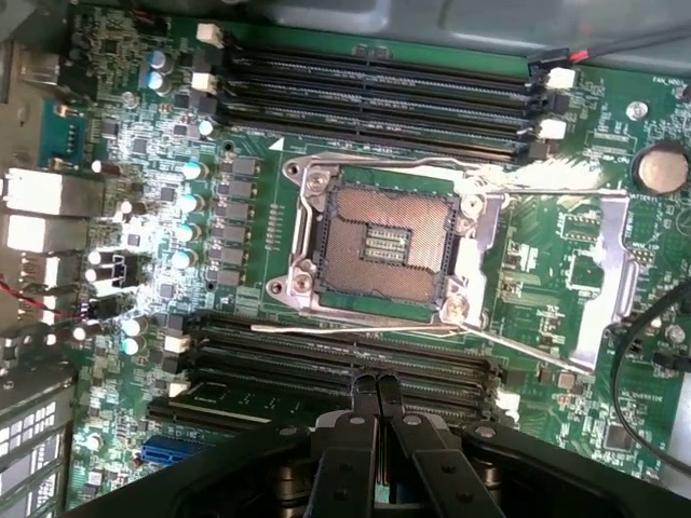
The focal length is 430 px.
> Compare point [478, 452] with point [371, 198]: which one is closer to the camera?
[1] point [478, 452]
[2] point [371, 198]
[1] point [478, 452]
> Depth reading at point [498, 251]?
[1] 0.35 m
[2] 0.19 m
[2] 0.19 m
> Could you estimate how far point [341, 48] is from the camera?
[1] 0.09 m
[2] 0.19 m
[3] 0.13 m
[2] 0.19 m
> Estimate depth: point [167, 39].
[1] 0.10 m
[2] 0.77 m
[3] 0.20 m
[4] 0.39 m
[3] 0.20 m
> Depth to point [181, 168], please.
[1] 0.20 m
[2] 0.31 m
[1] 0.20 m
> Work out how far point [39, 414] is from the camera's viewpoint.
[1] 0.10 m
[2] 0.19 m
[2] 0.19 m
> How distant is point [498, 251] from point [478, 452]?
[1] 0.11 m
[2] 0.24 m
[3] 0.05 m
[1] 0.11 m
